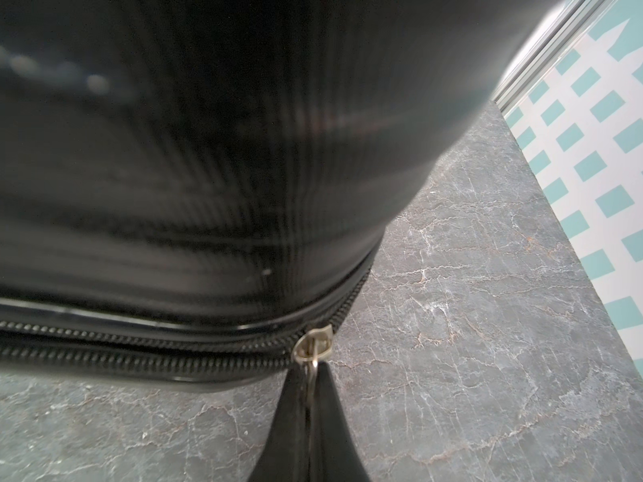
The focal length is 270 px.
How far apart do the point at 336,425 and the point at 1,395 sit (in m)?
0.177

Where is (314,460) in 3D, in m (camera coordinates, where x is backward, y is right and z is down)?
(-0.064, -0.002, 0.048)

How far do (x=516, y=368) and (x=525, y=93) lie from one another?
50.8 cm

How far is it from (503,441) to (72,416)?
274 mm

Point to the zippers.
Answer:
[115,354]

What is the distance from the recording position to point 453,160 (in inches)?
14.95

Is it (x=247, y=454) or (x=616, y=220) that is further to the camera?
(x=616, y=220)

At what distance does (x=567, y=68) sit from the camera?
18.20 inches

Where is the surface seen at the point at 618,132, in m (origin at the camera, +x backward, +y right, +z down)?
(-0.378, 0.396, -0.135)

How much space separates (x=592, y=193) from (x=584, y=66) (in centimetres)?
20.1

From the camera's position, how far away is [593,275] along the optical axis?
0.376 m

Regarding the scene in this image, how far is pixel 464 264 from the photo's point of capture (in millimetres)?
284

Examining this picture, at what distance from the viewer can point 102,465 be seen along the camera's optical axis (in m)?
0.130

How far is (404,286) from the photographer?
9.67 inches

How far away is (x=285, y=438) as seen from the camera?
66mm

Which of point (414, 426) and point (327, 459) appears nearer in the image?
point (327, 459)

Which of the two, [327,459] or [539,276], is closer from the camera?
[327,459]

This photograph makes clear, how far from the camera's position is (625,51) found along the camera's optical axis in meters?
0.388
